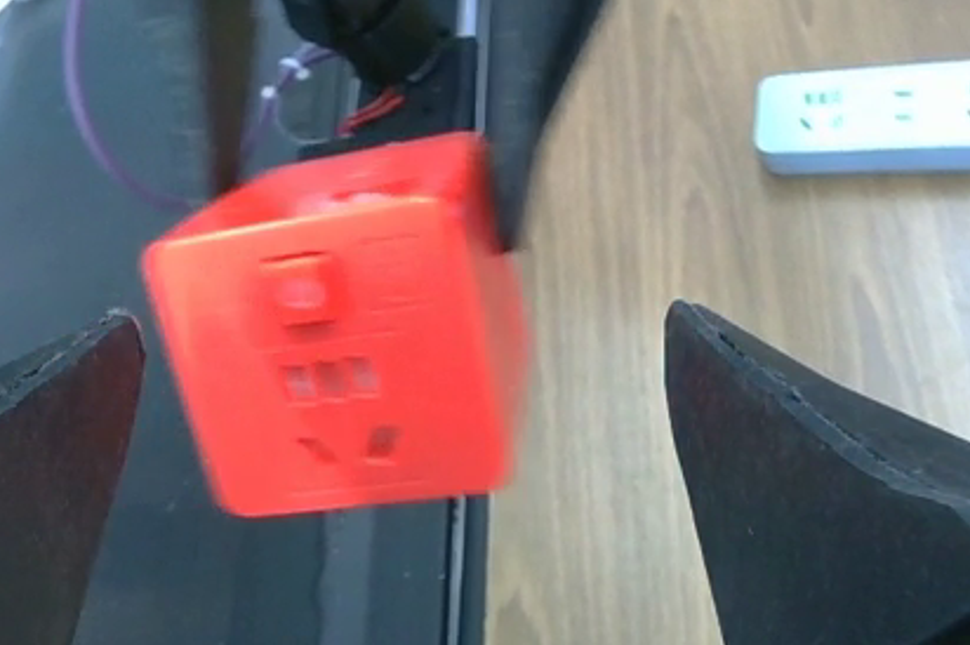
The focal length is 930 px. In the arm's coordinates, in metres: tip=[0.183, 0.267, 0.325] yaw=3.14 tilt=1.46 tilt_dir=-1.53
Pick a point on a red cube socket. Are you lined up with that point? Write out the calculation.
Red cube socket: pixel (337, 302)
Where the gripper would land, going straight down: (467, 389)
Error right in the image ~ -0.018 m
Error up in the image ~ 0.014 m
Image right, in the arm's axes = (cos(yaw), sin(yaw)) = (cos(3.14), sin(3.14)) = (-1.000, 0.002)
Image up, in the arm's axes = (-sin(yaw), cos(yaw)) = (-0.002, -1.000)
Move = error right * image right + error up * image up = -0.018 * (-1.000, 0.002) + 0.014 * (-0.002, -1.000) = (0.018, -0.014) m
Goal = tip + move = (0.183, 0.267) + (0.018, -0.014) = (0.201, 0.253) m
Length of the move = sqrt(0.018**2 + (-0.014)**2) = 0.023 m
Lined up (within 0.02 m)? 0.023 >= 0.02, so no
